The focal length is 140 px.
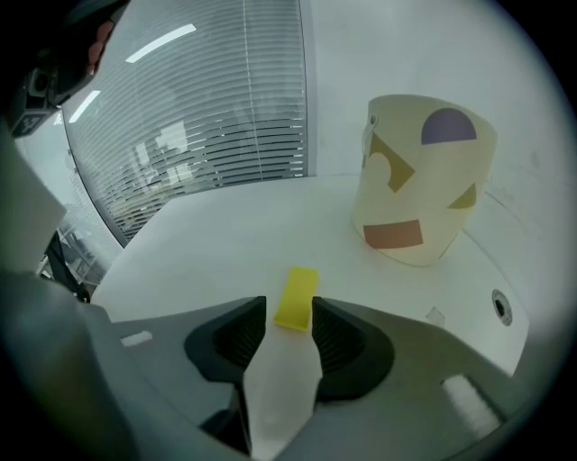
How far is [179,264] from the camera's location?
0.575 feet

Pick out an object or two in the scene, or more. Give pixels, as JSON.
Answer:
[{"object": "container", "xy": [424, 179]}]

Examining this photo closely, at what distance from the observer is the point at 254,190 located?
37.2cm

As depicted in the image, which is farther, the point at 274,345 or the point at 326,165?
the point at 326,165

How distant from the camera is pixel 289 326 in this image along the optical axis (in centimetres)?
10.1

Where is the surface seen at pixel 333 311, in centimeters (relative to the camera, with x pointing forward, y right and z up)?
(6.9, 2.5, -4.7)

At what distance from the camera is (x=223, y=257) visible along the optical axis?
0.184 meters

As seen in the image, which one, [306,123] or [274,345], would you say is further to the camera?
[306,123]

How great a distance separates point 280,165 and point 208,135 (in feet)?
0.844

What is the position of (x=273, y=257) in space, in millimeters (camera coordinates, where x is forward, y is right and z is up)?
(179, -21, -38)

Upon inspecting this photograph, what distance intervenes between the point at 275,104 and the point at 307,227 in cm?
38.6

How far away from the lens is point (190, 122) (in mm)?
303

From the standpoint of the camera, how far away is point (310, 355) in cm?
9.0

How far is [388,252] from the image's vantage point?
6.28 inches

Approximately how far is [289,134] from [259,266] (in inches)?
16.02

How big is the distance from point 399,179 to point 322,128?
343 mm

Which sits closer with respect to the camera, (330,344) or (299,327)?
(330,344)

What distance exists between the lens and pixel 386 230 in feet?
0.493
